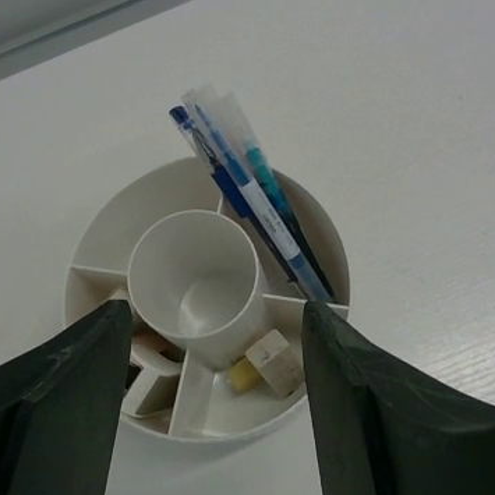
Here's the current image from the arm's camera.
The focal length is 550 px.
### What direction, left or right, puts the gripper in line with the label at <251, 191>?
Right, that's it.

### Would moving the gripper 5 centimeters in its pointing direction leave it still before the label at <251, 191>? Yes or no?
Yes

